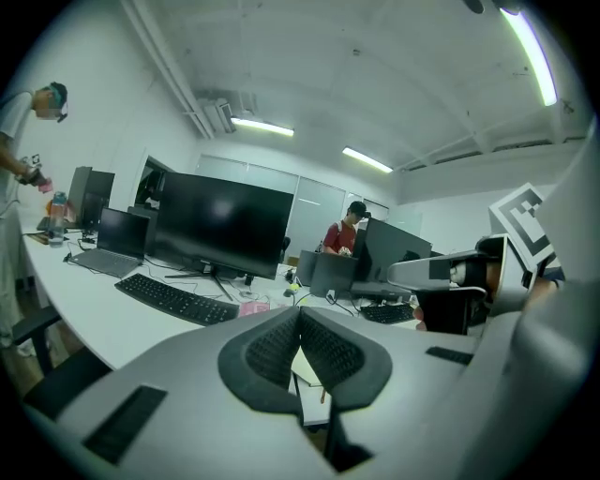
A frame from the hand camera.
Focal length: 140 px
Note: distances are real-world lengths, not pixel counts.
straight-line distance point (403,120) to point (232,126): 393 cm.
camera depth of point (403,120): 207 cm.
farther object (point (232,126) | point (381,157)): Point (381,157).
which nearer point (257,194) vs point (355,147): Point (257,194).
point (338,201) z-depth: 367 cm.
